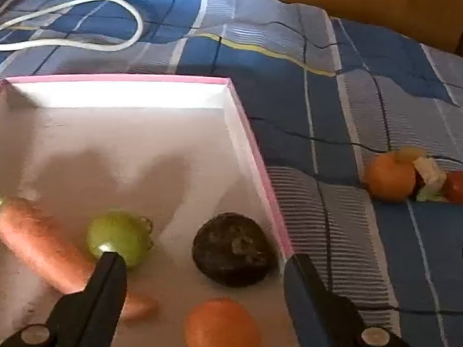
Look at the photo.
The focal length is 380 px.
1. Which side edge, right or left, would the round green tomato at [119, 237] leave the frame through if it took the shortest horizontal path out?
A) left B) right
A
2. If the round green tomato at [119, 237] is pushed straight away from the dark wrinkled fruit at [233, 251], which way does the round green tomato at [119, 237] slide in the image, right or left?
A) left B) right
A
